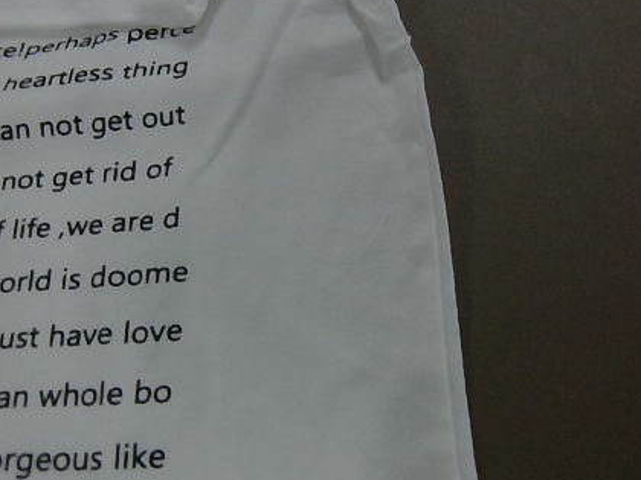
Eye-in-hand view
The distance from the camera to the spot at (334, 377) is 9.8 inches.
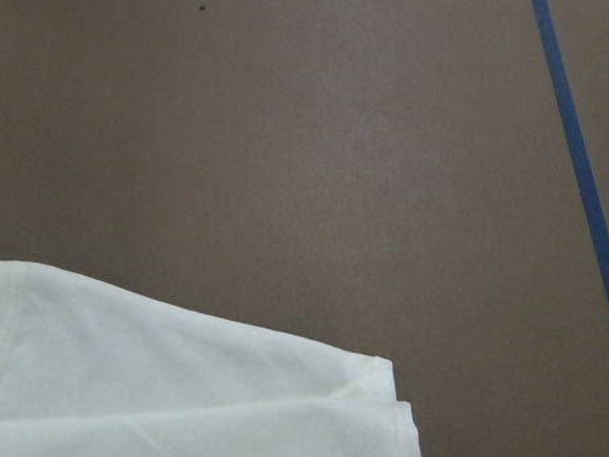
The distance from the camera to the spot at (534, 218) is 13.0 inches.
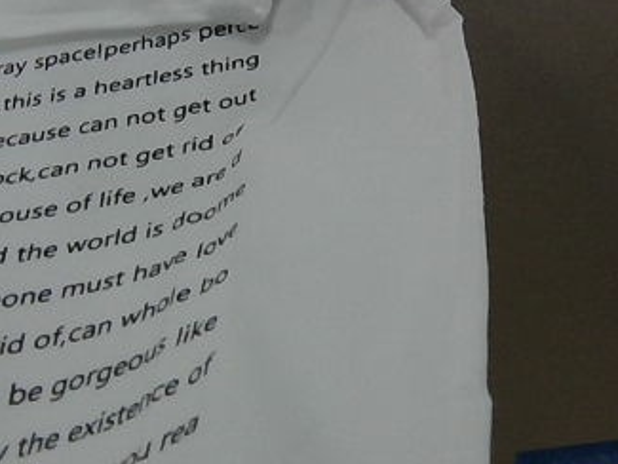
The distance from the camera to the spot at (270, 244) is 13.6 inches.
